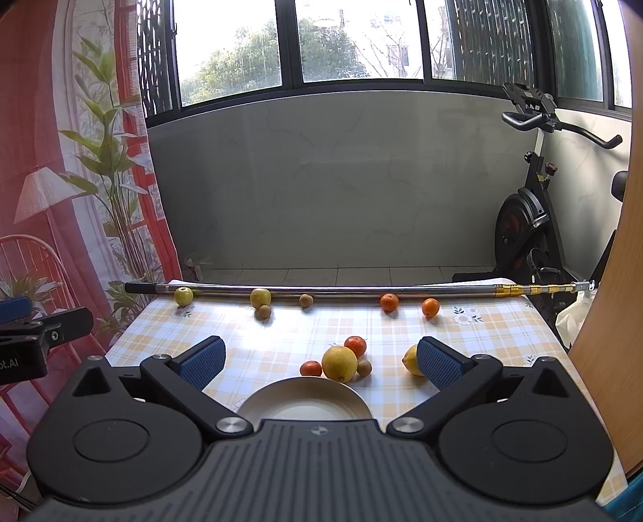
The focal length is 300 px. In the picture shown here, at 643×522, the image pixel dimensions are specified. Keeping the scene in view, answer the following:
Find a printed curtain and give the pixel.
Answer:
(60, 181)

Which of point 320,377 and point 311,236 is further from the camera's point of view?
point 311,236

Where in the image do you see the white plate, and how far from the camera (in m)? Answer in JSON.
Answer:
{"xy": [304, 404], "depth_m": 0.410}

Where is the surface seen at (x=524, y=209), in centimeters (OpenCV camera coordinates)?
(88.8, -24.4, 106.5)

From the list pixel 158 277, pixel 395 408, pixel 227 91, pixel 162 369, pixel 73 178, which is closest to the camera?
pixel 162 369

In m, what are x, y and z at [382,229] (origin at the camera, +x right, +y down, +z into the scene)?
(0.337, -0.191, 1.590)

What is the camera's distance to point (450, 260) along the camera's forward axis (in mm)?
1612

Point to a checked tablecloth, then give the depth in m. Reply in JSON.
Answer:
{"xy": [281, 333], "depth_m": 0.565}

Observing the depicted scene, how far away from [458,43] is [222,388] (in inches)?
73.27

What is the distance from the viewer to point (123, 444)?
0.042m

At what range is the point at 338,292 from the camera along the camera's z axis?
0.640 m

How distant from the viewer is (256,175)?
153.8cm

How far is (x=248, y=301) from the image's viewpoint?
2.190 feet

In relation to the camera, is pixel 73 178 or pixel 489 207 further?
pixel 489 207

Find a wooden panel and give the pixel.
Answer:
(619, 281)

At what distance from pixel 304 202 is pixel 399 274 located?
647 mm

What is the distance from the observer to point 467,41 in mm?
1172

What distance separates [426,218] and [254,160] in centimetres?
96.8

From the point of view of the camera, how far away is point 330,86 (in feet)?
4.500

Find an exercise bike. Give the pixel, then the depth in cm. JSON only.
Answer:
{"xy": [527, 225], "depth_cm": 104.5}

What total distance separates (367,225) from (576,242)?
3.583 feet

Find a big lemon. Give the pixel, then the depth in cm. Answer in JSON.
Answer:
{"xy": [340, 363], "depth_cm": 42.4}

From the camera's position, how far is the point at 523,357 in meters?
0.419
